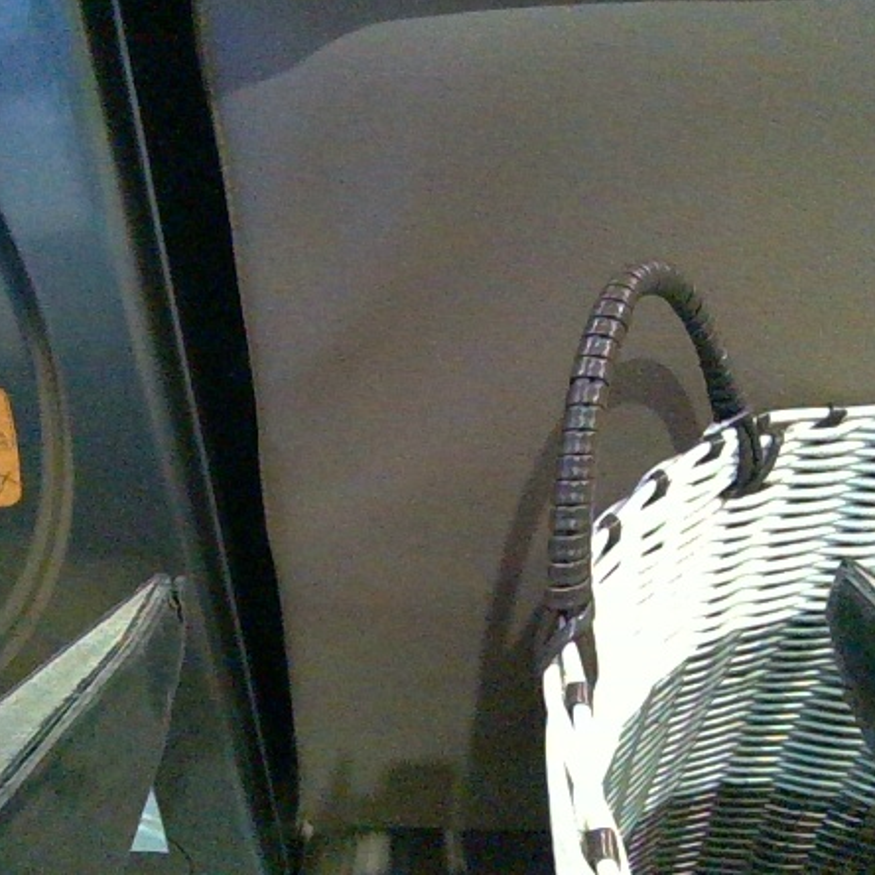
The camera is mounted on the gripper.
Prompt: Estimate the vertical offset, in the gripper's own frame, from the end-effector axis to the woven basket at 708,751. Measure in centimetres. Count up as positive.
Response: -28.8

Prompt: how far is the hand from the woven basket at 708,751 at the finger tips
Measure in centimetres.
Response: 37.2

